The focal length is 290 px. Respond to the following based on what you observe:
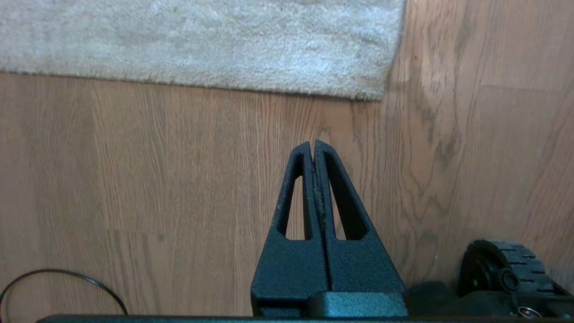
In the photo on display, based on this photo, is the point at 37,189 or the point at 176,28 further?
the point at 37,189

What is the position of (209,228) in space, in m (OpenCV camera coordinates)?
(-0.147, 0.115, 0.545)

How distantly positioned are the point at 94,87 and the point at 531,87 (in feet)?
2.334

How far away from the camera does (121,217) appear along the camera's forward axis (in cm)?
55.1

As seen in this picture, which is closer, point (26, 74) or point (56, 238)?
point (26, 74)

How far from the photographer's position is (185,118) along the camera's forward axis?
493 mm

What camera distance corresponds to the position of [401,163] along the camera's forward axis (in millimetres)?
496

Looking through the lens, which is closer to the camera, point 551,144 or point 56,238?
point 551,144

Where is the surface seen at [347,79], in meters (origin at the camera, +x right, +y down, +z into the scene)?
(0.091, -0.132, 0.438)

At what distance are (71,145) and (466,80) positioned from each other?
2.233 ft

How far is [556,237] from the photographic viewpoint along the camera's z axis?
1.697ft

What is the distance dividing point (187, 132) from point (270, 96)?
157mm

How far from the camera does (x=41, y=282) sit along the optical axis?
60.4cm

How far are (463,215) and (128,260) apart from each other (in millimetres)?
640

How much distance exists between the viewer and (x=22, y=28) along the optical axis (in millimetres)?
456

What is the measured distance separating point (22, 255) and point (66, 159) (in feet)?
0.807

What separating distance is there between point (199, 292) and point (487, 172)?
0.580m

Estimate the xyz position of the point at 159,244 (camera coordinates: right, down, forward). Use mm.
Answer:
(-248, 150, 560)

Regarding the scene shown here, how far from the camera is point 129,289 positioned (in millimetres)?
593

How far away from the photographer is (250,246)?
1.804ft

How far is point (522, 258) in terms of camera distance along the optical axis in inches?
16.96
